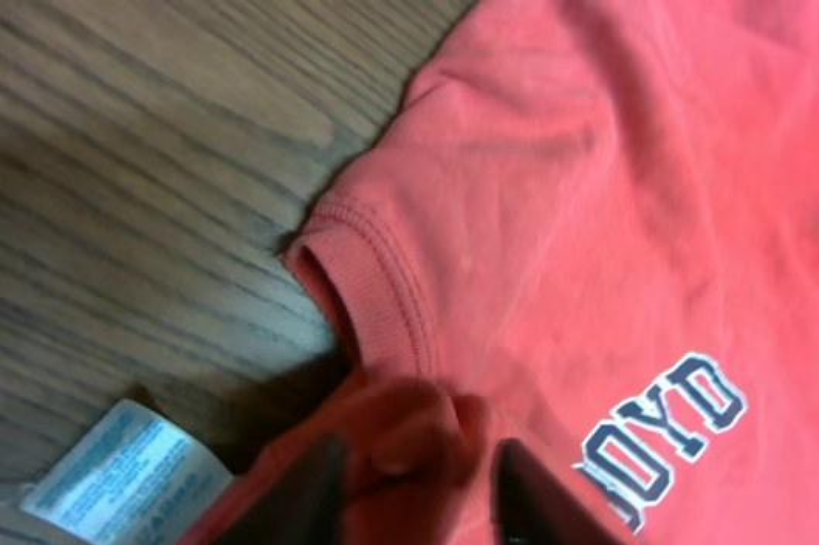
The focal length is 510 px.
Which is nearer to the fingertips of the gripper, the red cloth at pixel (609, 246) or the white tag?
The white tag.

